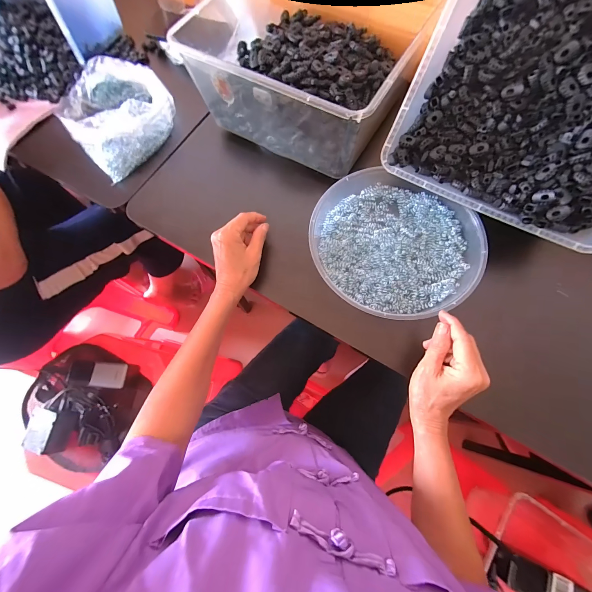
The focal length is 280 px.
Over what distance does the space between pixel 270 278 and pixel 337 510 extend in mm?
290

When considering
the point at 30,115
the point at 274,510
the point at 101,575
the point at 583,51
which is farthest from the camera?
the point at 30,115

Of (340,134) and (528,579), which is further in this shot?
(528,579)

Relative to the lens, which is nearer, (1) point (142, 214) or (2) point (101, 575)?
(2) point (101, 575)

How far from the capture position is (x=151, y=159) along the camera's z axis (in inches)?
20.01

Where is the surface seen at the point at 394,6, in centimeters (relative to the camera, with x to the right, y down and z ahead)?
(17.4, -50.9, 49.5)

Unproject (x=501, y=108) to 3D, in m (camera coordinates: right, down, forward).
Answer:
(0.263, -0.240, 0.360)

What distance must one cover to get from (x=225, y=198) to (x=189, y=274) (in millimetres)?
474

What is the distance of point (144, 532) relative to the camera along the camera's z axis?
0.643 feet

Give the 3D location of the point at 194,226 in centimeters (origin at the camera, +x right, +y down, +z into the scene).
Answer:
(-21.1, -14.4, 58.3)

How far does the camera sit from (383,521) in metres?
0.242

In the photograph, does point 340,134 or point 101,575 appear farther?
point 340,134

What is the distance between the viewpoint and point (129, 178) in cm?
50.2

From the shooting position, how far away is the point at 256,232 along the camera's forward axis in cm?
39.4

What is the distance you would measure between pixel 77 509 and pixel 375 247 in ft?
1.330

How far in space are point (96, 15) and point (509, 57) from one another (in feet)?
2.396

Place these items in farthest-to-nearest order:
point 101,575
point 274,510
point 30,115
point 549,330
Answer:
point 30,115 → point 549,330 → point 274,510 → point 101,575

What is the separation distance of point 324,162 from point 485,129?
0.708ft

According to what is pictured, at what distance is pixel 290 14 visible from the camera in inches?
20.37

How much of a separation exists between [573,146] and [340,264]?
308 millimetres

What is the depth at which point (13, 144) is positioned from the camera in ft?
1.761

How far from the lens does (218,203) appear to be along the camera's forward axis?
60.3 centimetres

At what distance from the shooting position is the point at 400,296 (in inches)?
15.08
